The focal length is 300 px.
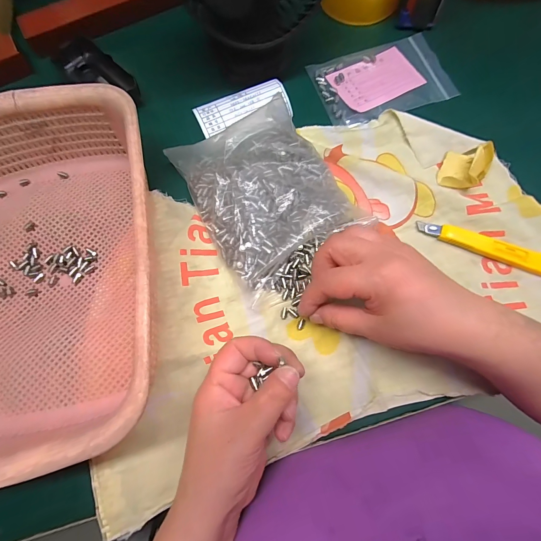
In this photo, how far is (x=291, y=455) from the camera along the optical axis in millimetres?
241

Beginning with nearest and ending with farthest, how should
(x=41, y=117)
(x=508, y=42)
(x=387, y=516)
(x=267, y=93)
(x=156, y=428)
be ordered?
(x=387, y=516), (x=156, y=428), (x=41, y=117), (x=267, y=93), (x=508, y=42)

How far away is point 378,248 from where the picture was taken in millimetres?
218

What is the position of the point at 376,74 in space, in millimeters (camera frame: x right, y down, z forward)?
(127, -235, 363)

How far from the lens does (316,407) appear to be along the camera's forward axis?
0.251m

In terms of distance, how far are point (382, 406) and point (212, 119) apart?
1.066ft

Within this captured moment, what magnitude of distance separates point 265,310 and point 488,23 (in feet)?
1.944

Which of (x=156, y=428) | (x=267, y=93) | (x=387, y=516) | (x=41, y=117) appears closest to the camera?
(x=387, y=516)

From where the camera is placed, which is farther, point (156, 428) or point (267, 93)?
point (267, 93)

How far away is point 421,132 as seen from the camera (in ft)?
1.055

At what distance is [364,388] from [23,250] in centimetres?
34.3

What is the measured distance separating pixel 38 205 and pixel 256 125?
232 millimetres

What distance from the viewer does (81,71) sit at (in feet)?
1.195

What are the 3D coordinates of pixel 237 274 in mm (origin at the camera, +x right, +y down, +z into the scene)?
(-31, 4, 284)

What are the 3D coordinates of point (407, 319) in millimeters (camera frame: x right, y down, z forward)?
(91, 33, 201)

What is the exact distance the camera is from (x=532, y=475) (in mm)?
188

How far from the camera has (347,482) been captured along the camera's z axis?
8.10 inches

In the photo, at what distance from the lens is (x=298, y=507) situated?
202 millimetres

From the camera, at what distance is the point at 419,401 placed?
0.815ft

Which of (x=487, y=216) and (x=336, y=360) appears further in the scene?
(x=487, y=216)

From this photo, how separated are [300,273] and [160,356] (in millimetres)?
144

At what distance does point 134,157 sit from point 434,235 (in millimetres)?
275
